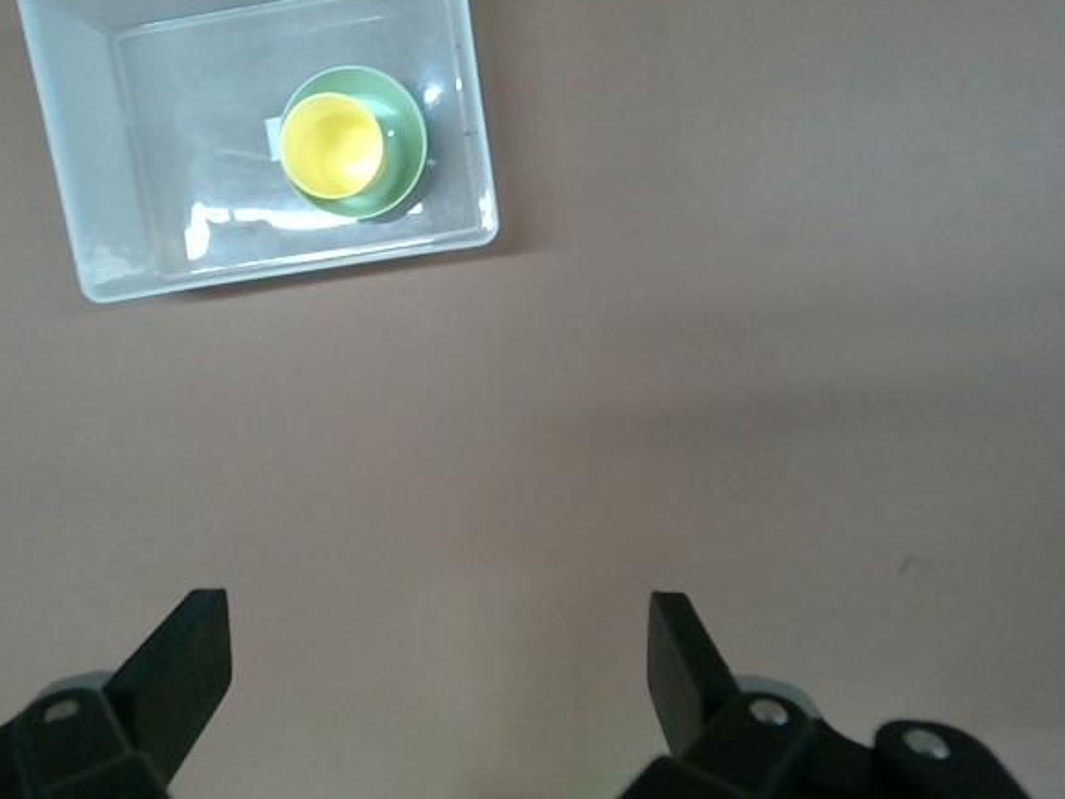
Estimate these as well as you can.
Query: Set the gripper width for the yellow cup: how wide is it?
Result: 7.6 cm
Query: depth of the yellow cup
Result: 53.9 cm
